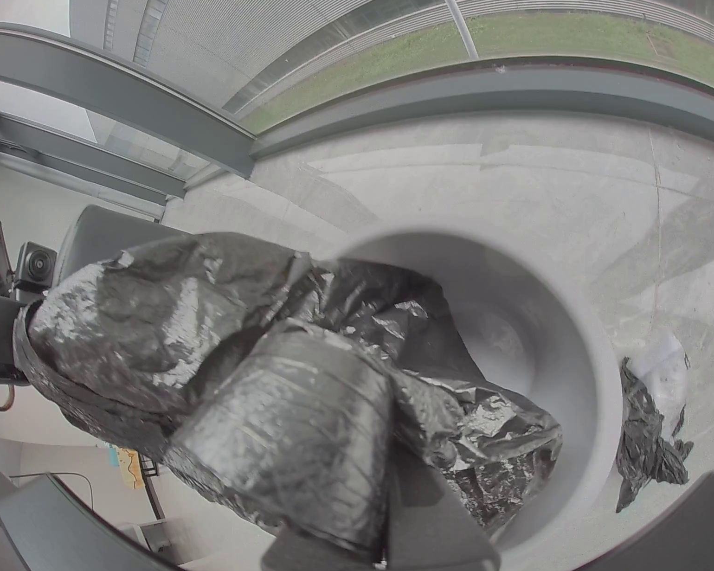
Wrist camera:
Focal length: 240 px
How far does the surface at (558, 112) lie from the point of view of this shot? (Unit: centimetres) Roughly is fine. 24
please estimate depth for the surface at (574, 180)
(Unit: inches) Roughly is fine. 9
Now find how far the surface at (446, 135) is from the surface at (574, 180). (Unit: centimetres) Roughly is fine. 23
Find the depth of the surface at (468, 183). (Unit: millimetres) 331
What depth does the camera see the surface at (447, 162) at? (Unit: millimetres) 357
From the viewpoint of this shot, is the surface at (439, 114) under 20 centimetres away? Nope.
